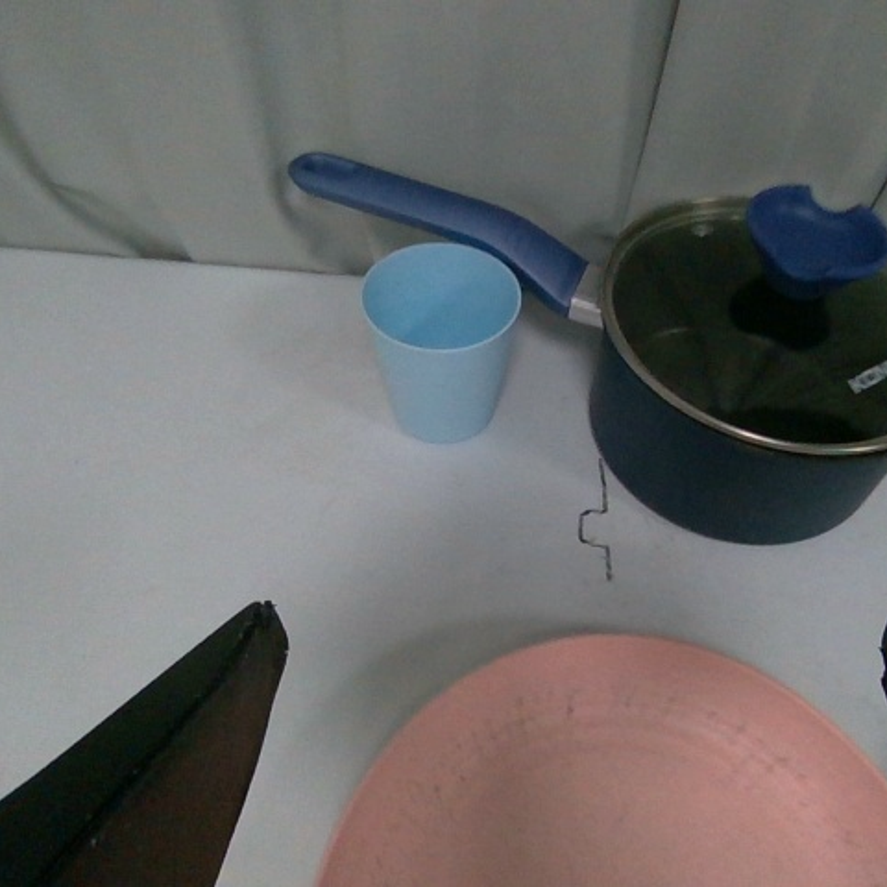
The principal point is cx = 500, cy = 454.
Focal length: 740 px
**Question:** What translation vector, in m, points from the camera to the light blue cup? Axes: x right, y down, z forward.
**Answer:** (-0.031, -0.080, 0.394)

